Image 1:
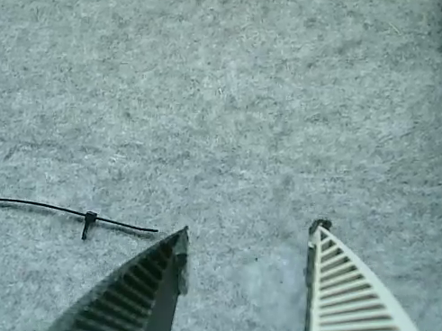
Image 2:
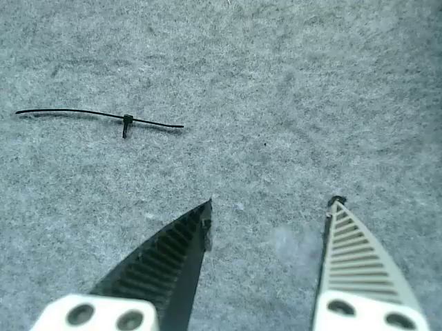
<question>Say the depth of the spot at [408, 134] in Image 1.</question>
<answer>201 millimetres.</answer>
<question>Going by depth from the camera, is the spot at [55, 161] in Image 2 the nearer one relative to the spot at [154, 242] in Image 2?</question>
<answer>No.</answer>
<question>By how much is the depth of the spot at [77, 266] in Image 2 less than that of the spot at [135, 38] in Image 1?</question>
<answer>49 millimetres.</answer>
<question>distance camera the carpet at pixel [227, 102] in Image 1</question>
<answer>215 millimetres.</answer>
